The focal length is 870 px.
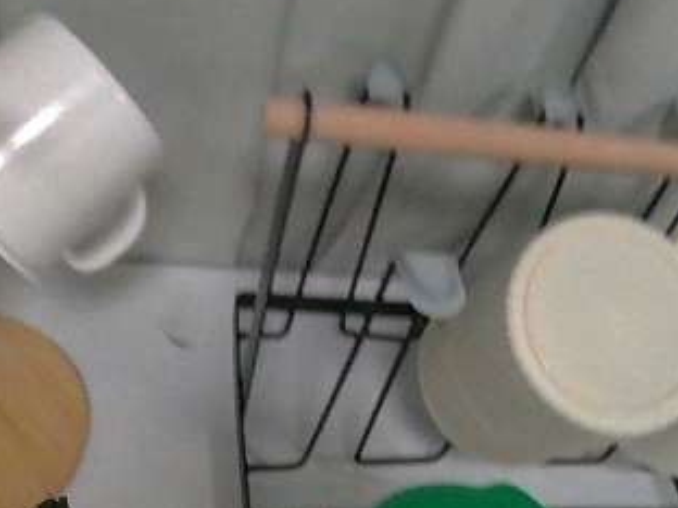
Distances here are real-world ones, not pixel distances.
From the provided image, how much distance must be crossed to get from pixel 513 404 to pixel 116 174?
157 millimetres

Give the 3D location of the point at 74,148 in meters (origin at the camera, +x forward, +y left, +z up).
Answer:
(0.288, 0.087, 0.034)

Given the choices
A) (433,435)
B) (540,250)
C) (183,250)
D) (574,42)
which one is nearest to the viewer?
(540,250)

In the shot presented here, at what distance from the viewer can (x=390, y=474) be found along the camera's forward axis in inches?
15.77

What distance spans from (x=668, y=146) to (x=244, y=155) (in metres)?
0.178

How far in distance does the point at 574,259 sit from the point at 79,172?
16.6 cm

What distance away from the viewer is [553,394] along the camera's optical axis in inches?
10.50

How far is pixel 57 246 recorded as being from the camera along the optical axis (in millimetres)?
304

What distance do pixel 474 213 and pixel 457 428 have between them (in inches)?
5.18

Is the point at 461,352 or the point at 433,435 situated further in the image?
the point at 433,435

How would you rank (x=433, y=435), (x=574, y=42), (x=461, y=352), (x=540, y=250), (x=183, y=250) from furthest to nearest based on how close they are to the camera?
(x=183, y=250) → (x=433, y=435) → (x=574, y=42) → (x=461, y=352) → (x=540, y=250)

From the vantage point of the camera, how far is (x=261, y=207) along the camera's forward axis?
1.393 ft

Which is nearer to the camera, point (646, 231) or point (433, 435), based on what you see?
point (646, 231)

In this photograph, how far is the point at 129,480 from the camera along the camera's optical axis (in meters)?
0.375

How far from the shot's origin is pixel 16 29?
0.296 m

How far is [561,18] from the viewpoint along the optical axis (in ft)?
1.208

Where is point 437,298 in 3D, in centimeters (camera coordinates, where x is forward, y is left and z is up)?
(26.7, -3.0, -1.4)

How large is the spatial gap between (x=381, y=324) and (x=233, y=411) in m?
0.100

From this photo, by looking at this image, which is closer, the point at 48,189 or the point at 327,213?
the point at 48,189

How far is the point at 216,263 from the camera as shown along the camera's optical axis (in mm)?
468

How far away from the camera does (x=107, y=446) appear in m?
0.384

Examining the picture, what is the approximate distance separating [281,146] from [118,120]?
111 millimetres

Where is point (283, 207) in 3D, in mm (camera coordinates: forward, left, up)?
(320, 20, 17)
